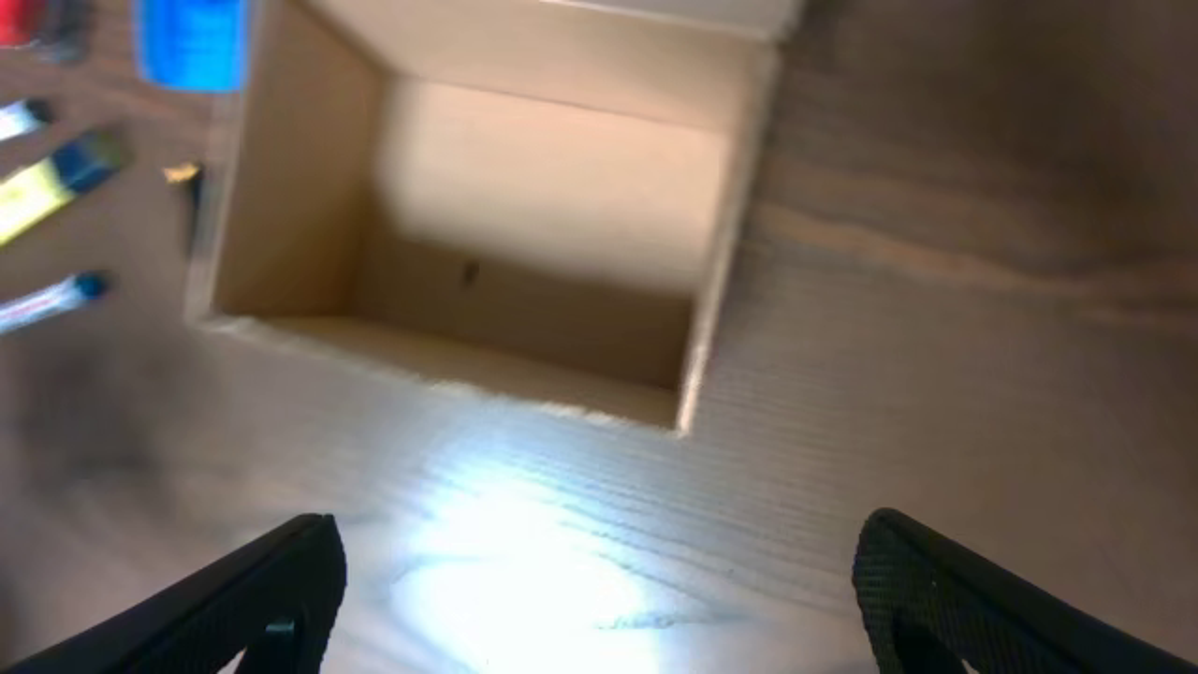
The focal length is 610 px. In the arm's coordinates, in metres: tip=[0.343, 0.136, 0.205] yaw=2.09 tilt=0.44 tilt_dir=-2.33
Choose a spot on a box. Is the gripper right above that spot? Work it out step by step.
Box: at (476, 214)
Spot straight below the gripper: (641, 433)
Offset right in the picture ~ -0.093 m
Offset up in the picture ~ 0.096 m
Picture right, in the arm's axes = (cos(yaw), sin(yaw)) = (cos(2.09), sin(2.09)) = (-0.496, 0.868)
Picture up, in the arm's axes = (-sin(yaw), cos(yaw)) = (-0.868, -0.496)
Move = offset right * picture right + offset up * picture up = -0.093 * (-0.496, 0.868) + 0.096 * (-0.868, -0.496) = (-0.037, -0.128) m
Goal = tip + move = (0.343, 0.136) + (-0.037, -0.128) = (0.306, 0.008) m
Distance to move = sqrt((-0.037)**2 + (-0.128)**2) = 0.133 m
Lined up (within 0.02 m)? 0.133 >= 0.02, so no
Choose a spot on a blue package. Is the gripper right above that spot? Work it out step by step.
Blue package: at (193, 30)
Spot straight below the gripper: (641, 433)
Offset right in the picture ~ -0.240 m
Offset up in the picture ~ 0.191 m
Picture right, in the arm's axes = (cos(yaw), sin(yaw)) = (cos(2.09), sin(2.09)) = (-0.496, 0.868)
Picture up, in the arm's axes = (-sin(yaw), cos(yaw)) = (-0.868, -0.496)
Move = offset right * picture right + offset up * picture up = -0.240 * (-0.496, 0.868) + 0.191 * (-0.868, -0.496) = (-0.047, -0.303) m
Goal = tip + move = (0.343, 0.136) + (-0.047, -0.303) = (0.296, -0.167) m
Distance to move = sqrt((-0.047)**2 + (-0.303)**2) = 0.307 m
Lined up (within 0.02 m)? 0.307 >= 0.02, so no
